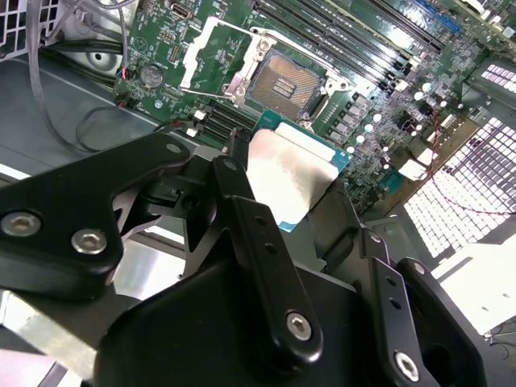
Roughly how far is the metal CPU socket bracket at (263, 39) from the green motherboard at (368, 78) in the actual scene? About 10.3 centimeters.
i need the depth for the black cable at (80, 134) I'd estimate 25.1 centimeters.
